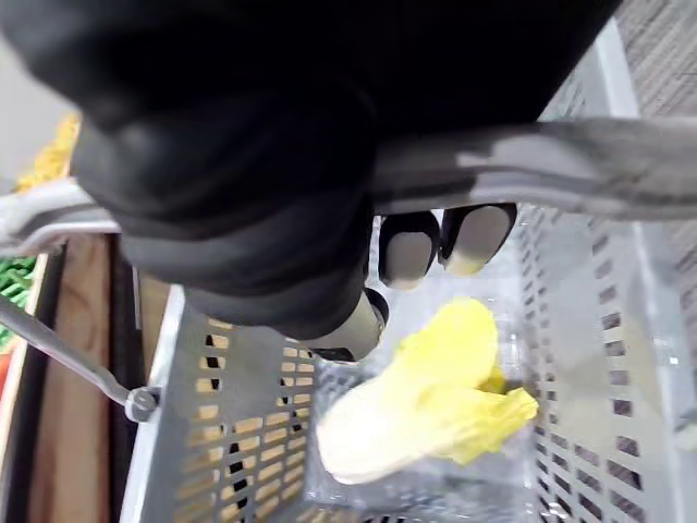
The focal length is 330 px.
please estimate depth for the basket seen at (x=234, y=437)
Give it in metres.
Around 0.239 metres.
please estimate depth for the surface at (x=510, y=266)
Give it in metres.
Around 0.330 metres.
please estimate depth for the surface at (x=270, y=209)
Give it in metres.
Around 0.056 metres.
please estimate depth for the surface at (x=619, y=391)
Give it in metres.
Around 0.151 metres.
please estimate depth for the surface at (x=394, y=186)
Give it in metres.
Around 0.069 metres.
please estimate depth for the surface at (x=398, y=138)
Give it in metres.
Around 0.066 metres.
